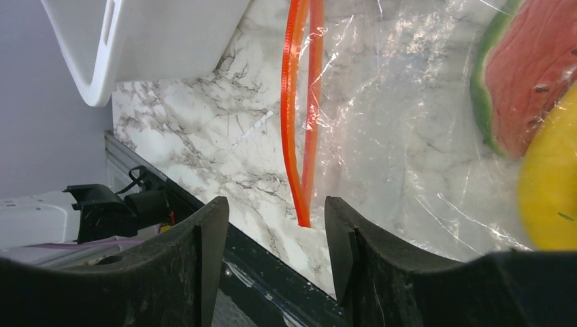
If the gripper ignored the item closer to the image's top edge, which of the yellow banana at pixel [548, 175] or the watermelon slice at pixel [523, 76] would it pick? the yellow banana
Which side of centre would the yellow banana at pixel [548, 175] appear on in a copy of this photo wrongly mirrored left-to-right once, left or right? left
